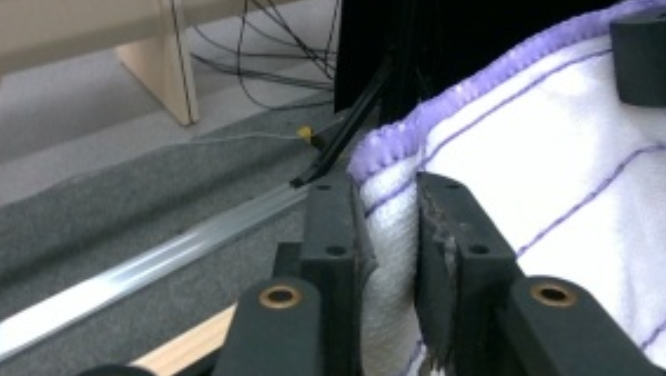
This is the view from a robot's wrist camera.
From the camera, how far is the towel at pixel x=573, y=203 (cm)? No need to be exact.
12 centimetres
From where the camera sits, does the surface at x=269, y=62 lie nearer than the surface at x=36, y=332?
nope
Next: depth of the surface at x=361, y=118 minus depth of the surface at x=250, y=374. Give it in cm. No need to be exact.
138 centimetres
